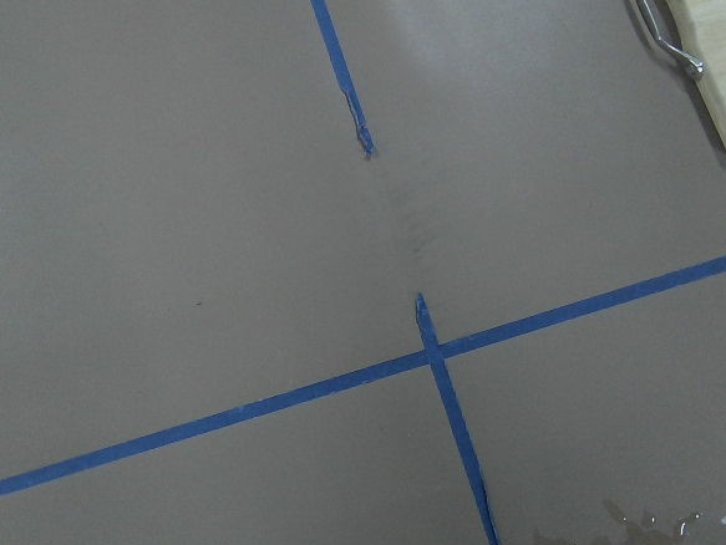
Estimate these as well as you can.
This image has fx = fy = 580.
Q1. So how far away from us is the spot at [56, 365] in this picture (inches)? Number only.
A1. 15.5

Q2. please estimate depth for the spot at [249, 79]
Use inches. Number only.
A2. 16.9

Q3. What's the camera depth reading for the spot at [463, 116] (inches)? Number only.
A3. 16.5

